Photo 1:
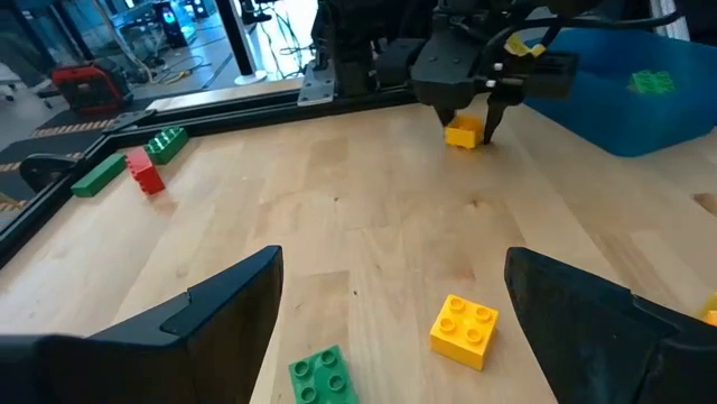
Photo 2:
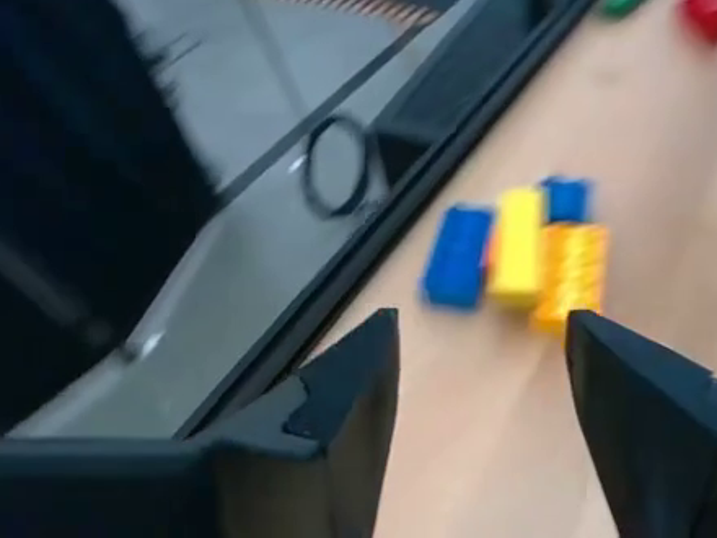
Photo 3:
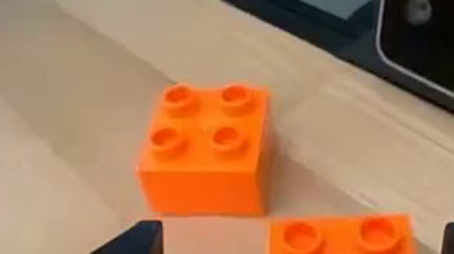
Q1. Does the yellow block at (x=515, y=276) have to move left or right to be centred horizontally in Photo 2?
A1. left

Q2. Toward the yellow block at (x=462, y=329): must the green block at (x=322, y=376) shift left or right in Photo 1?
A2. right

